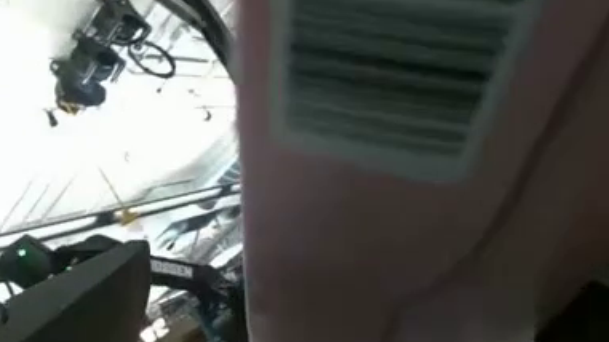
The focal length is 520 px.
The z-distance from the camera to the spot at (96, 309) is 81 millimeters.
The camera's distance to the spot at (469, 269) comes out to 83 millimeters.
The distance between the lens and the spot at (461, 307) is 90 millimeters.
The spot at (451, 248) is at a depth of 80 millimeters.
The spot at (470, 326) sits 94 millimeters from the camera.
In the real scene, the spot at (451, 248) and the spot at (85, 280) are separated by 58 millimeters, point to point.
From the viewpoint of this photo, the spot at (464, 270) is 83 millimeters away.
